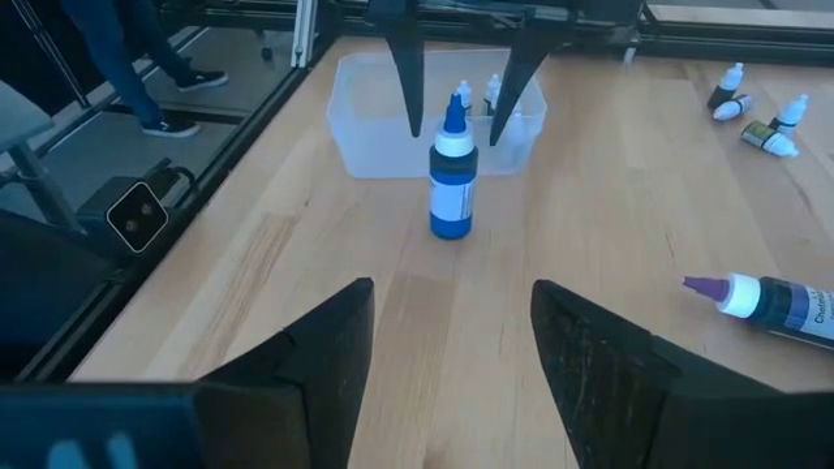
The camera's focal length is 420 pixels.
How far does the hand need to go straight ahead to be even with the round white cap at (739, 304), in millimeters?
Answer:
About 139 millimeters
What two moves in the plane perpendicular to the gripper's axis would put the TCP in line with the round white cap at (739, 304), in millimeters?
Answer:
Right 197 millimeters and down 82 millimeters
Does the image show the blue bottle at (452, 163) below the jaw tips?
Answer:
No
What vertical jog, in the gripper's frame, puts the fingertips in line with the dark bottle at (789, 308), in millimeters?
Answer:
Down 78 millimeters
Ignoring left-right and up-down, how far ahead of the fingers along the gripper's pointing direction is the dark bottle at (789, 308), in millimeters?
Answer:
About 128 millimeters
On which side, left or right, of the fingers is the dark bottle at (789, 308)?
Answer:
Right
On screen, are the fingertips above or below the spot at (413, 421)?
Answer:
Above
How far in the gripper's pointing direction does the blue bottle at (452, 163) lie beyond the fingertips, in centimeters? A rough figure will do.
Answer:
About 19 centimeters
